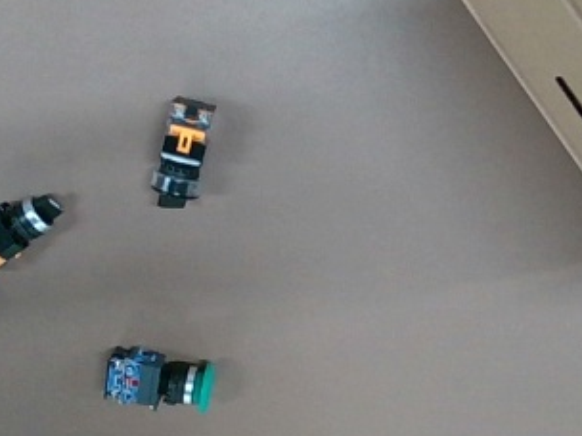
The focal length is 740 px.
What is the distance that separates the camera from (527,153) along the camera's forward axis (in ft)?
1.788

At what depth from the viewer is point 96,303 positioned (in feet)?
1.833

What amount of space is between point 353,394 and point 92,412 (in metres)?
0.207

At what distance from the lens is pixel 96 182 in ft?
1.767

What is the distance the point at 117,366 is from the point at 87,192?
0.131 metres

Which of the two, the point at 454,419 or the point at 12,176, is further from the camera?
the point at 454,419

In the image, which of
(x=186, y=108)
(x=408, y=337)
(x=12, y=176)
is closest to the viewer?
(x=186, y=108)

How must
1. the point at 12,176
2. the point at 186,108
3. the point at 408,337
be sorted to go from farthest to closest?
the point at 408,337
the point at 12,176
the point at 186,108

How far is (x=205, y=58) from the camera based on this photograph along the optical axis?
1.713ft

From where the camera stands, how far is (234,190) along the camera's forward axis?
544 millimetres

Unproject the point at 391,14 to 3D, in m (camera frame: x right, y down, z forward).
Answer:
(0.069, -0.141, 0.520)

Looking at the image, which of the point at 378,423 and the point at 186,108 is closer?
the point at 186,108

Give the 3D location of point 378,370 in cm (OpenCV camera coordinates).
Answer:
(6.7, 11.9, 57.9)

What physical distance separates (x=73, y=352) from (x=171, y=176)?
169 mm

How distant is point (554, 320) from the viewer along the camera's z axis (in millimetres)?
574

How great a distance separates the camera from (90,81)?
0.523 meters

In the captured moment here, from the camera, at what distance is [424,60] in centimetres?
52.8

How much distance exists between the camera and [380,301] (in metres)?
0.566

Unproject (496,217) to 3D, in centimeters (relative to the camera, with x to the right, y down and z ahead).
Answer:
(15.2, -0.1, 55.5)

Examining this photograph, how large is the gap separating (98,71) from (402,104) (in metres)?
0.217

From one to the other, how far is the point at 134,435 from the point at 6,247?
18.4 cm

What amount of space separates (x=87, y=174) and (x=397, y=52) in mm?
239

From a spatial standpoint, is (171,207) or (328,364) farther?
(328,364)
